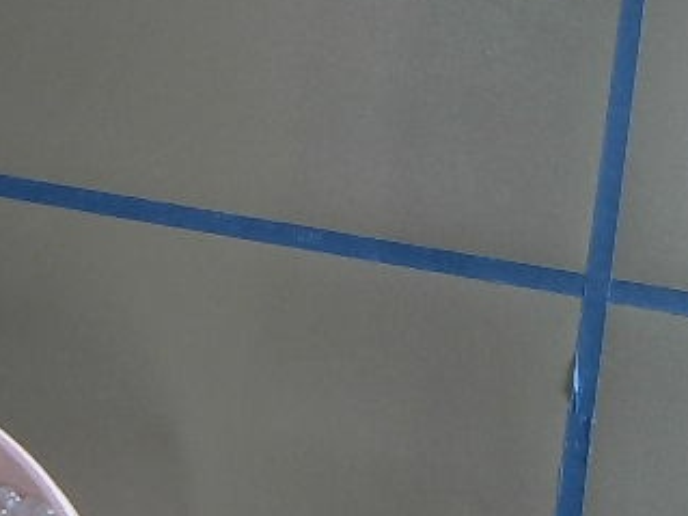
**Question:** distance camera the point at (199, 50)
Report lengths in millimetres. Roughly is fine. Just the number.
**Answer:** 449

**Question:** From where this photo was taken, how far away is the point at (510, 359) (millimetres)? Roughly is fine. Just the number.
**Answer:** 404

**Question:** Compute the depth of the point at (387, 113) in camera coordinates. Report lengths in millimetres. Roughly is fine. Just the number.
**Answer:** 436

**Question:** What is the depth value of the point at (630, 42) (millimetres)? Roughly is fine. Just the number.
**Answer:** 438

